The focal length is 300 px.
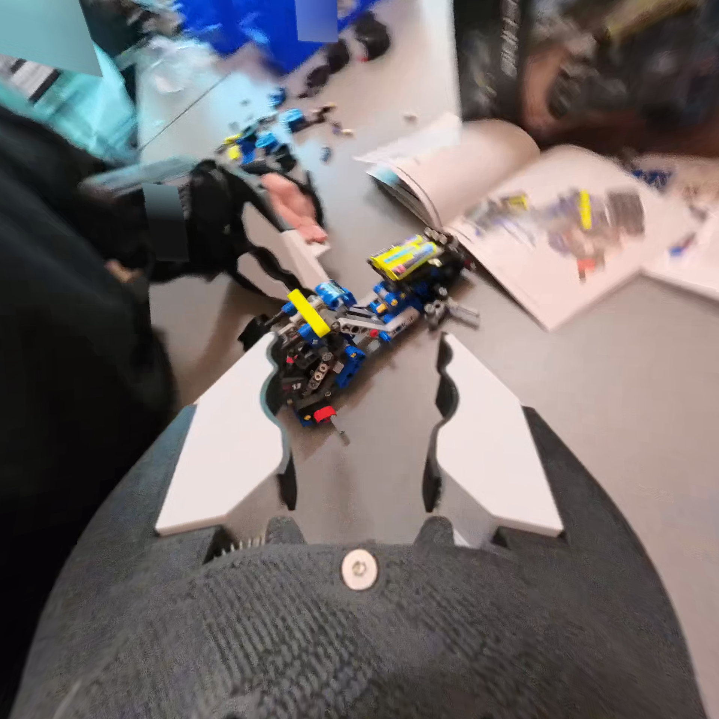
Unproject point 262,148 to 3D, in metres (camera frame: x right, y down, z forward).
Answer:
(-0.141, -0.307, 0.439)

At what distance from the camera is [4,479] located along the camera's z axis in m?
0.19

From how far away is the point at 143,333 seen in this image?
311 mm

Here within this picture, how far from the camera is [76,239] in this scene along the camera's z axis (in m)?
0.30

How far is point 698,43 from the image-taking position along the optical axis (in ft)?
0.53

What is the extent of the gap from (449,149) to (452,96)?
13.5 centimetres

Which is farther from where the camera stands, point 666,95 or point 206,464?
point 666,95

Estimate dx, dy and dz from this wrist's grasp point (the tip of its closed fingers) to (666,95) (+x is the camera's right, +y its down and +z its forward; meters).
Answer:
(0.188, -0.147, 0.032)

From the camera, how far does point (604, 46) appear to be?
186mm

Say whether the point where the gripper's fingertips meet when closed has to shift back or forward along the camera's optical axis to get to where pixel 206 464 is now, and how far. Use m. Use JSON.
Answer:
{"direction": "back", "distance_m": 0.082}

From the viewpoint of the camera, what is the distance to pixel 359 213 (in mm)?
318

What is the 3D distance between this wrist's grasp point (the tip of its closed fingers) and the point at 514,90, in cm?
24.6

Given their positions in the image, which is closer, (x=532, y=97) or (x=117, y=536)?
(x=117, y=536)

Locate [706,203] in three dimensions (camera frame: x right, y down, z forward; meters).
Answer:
(0.212, -0.096, 0.184)

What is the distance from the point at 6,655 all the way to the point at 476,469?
0.33 metres

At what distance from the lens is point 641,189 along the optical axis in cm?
19.6

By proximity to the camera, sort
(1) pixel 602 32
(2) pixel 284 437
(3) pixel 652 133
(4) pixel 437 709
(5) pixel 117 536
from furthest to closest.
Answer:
(3) pixel 652 133 → (1) pixel 602 32 → (2) pixel 284 437 → (5) pixel 117 536 → (4) pixel 437 709

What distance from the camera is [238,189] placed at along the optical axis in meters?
0.23

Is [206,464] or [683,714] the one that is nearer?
[683,714]

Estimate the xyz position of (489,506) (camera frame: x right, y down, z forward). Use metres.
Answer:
(0.027, 0.031, 0.063)

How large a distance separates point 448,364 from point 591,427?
0.12 meters

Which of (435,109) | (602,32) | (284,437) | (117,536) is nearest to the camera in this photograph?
(117,536)

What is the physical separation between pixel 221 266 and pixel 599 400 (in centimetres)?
30.8

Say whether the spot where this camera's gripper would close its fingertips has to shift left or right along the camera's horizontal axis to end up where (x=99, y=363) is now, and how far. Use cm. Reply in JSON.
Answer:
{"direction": "left", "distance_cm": 19.6}

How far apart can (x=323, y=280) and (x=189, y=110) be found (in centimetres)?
77.4

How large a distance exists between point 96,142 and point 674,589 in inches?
199.56

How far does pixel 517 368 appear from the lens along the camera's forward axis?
0.643 feet
